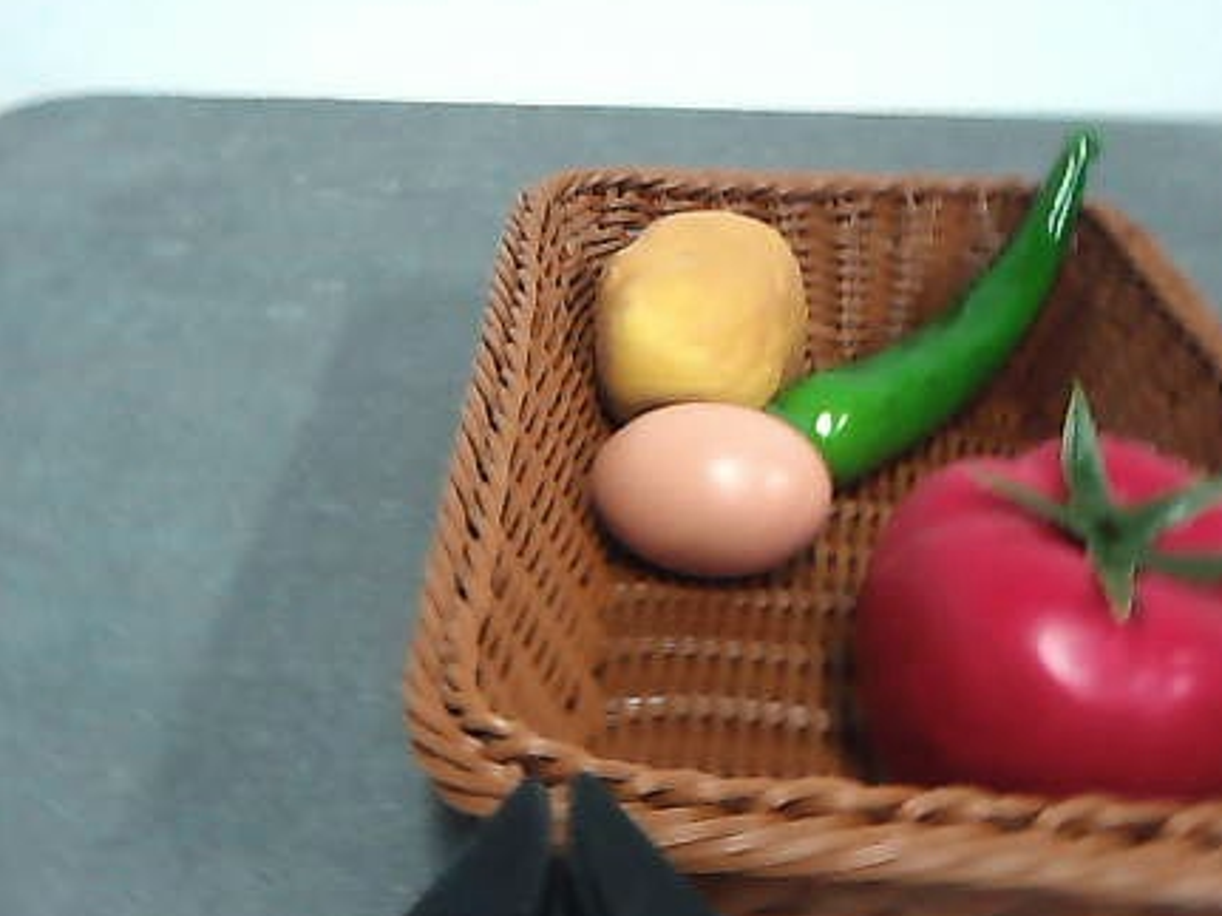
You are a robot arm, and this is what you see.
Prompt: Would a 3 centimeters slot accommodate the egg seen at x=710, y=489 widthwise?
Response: no

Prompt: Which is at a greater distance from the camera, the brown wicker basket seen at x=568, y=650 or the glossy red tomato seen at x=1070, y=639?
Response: Looks like the brown wicker basket.

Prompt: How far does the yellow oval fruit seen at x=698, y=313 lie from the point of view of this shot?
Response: Looks like 34.8 centimeters.

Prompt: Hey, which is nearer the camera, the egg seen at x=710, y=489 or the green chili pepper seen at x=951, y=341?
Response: I'd say the egg.

